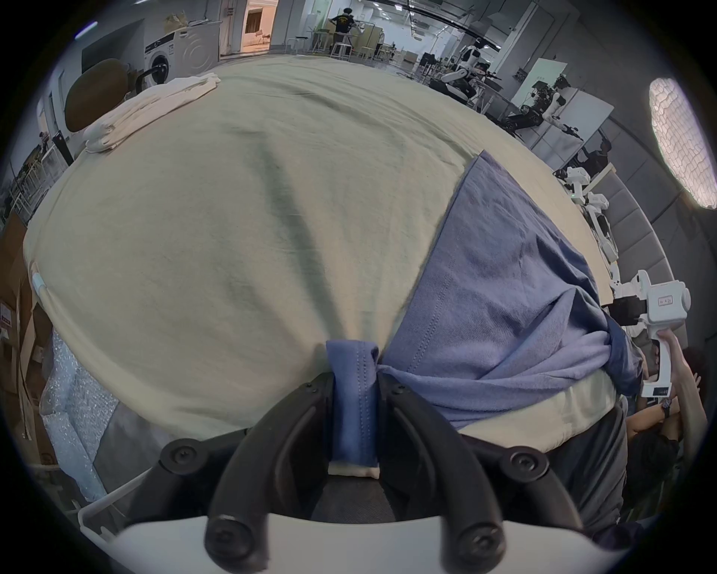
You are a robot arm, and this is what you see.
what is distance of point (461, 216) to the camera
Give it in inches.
6.8 in
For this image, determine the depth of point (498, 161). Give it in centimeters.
31.0 cm
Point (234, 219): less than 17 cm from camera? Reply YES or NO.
YES
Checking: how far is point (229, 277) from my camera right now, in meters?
0.103 m
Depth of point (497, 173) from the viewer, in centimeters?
25.8 cm
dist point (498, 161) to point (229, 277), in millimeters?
471 mm
